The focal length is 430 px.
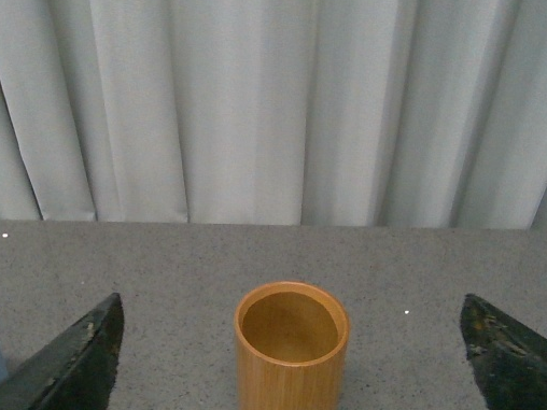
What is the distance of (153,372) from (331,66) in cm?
42.9

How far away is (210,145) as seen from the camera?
60.3 cm

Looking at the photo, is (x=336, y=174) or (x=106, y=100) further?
(x=336, y=174)

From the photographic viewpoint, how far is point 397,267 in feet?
1.87

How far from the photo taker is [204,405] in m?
0.38

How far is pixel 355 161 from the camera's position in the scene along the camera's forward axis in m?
0.62

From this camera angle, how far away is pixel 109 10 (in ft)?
1.57

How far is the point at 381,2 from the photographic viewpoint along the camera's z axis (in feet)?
1.67

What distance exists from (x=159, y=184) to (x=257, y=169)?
0.470 ft

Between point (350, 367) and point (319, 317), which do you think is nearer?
point (319, 317)

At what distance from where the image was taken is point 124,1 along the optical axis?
0.48 meters

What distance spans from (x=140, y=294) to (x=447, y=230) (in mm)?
448

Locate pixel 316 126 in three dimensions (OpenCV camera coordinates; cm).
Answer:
(6.0, -11.2, 61.6)

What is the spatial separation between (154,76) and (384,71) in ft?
0.94

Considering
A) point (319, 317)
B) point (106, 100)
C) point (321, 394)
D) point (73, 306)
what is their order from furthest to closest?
point (106, 100)
point (73, 306)
point (319, 317)
point (321, 394)

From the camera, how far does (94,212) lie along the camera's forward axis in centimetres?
64.4

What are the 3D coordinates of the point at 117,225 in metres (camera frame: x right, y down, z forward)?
(-0.233, 0.031, 0.628)
